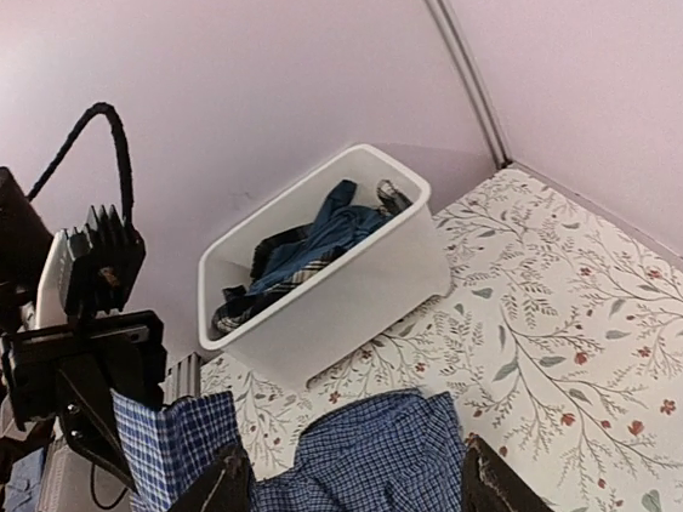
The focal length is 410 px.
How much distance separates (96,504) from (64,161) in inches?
24.87

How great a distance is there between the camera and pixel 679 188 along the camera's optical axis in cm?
35.6

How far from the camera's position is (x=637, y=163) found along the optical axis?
1.337ft

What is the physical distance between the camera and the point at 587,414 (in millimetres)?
348

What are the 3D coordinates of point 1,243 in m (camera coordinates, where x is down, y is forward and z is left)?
(-0.006, 0.186, 0.199)

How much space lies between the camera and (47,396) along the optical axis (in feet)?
0.585

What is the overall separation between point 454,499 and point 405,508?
59 millimetres

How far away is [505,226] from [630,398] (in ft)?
1.110

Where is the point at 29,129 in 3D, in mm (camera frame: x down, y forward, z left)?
(-199, 510, 499)

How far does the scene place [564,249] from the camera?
1.683ft

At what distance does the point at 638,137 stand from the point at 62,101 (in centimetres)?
79.6

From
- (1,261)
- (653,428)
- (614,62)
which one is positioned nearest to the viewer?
(1,261)

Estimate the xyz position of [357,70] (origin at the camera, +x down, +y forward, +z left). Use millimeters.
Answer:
(-298, 623, -25)

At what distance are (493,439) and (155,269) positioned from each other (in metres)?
0.605

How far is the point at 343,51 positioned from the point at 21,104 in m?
0.530

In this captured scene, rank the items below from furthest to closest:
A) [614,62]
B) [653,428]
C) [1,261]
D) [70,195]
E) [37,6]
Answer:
[70,195] > [37,6] > [614,62] > [653,428] > [1,261]

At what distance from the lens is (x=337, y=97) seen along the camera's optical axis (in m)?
0.638

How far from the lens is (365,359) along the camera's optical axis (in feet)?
1.863

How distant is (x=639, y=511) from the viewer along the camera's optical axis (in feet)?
0.825

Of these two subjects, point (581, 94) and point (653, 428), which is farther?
point (581, 94)

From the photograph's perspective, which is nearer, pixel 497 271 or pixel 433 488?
pixel 433 488

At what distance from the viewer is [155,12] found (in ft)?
1.611

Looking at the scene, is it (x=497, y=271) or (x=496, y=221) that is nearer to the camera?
(x=497, y=271)
